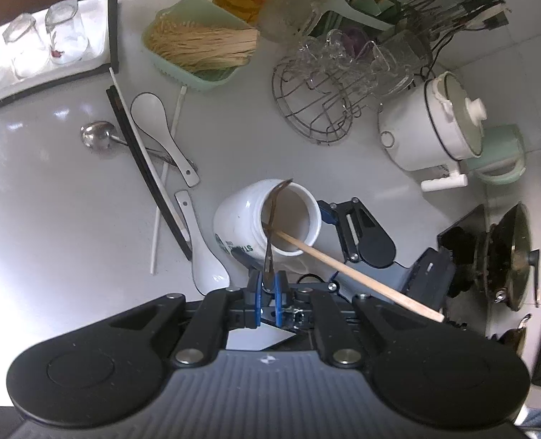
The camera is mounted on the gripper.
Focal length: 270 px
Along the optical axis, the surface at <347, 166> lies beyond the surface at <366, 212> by 6.9 inches.
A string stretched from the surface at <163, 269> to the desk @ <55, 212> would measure 6.3 inches.
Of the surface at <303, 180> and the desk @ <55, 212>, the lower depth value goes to the desk @ <55, 212>.
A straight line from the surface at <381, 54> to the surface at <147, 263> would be 18.3 inches long.
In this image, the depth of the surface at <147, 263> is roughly 12.0 inches.
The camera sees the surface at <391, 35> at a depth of 15.6 inches.
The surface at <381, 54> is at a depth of 13.7 inches.
